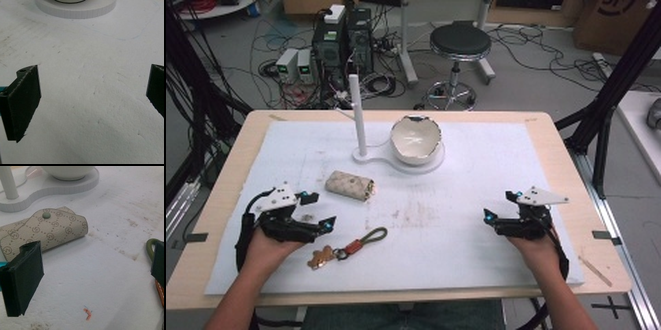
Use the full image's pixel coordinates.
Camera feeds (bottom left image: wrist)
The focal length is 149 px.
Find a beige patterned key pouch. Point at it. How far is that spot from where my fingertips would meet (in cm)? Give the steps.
Where the fingertips would meet: at (97, 256), depth ~ 11.2 cm
Beige patterned key pouch: at (42, 230), depth ~ 17.5 cm
Ahead = object depth - fingertip depth = 17.5 - 11.2 = 6.3 cm
Right of the fingertips ~ -6.0 cm
Down from the fingertips ~ -2.7 cm
Straight-line distance = sqrt(ahead**2 + right**2 + down**2) = sqrt(6.3**2 + (-6.0)**2 + (-2.7)**2) = 9.1 cm
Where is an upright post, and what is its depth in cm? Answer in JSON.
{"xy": [7, 182], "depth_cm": 23.0}
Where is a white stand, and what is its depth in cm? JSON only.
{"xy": [42, 190], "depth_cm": 27.7}
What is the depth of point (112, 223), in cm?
23.7
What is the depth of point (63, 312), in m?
0.14
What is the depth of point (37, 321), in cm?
13.1
